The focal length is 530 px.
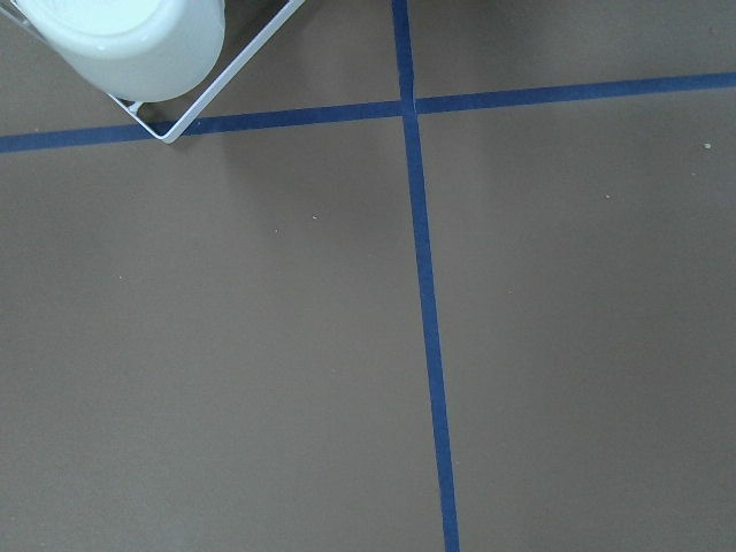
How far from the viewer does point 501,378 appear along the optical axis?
1.164 feet

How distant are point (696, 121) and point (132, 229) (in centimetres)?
37.1

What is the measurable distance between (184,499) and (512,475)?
0.710 feet

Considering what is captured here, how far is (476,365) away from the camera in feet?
1.158

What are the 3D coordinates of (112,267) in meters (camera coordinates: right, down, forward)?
(-0.159, -0.007, 0.333)

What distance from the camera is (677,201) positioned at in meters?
0.355

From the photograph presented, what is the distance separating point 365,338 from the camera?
0.347 metres

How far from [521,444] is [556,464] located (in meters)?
0.028

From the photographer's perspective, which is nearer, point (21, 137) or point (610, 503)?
point (21, 137)

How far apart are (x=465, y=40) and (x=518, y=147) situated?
75 mm

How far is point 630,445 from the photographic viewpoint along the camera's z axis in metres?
0.364

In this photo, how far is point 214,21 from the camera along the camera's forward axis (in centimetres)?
22.2

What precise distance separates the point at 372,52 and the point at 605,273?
0.684ft

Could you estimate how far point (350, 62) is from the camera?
334 mm

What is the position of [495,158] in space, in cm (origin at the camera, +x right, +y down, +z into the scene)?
(8.1, -7.8, 34.5)

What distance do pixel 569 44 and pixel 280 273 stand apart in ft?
0.777

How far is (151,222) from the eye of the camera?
1.091ft

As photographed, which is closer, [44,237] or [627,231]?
[44,237]

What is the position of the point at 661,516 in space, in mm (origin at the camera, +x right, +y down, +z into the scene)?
(203, 165, 369)

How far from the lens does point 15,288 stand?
32.9 cm
